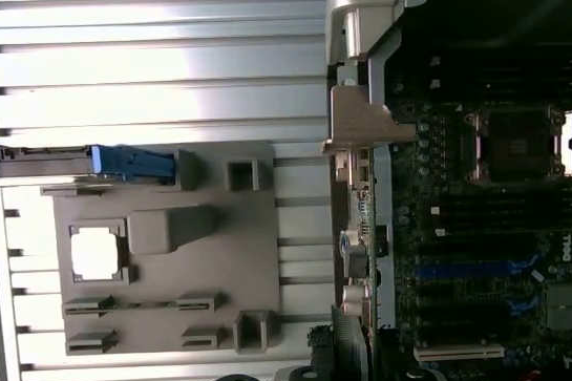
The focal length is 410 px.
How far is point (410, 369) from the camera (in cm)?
11.3
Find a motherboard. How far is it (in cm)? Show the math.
Position in the image: (526, 186)
Opposite edges: (526, 54), (526, 365)
Span in the image = 365 - 54 = 311 px
Physical span: about 30.3 cm
Depth = focal length * physical span / span in the image = 410 * 30.3 / 311 = 39.9 cm
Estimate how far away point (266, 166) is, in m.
0.406
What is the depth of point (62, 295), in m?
0.410
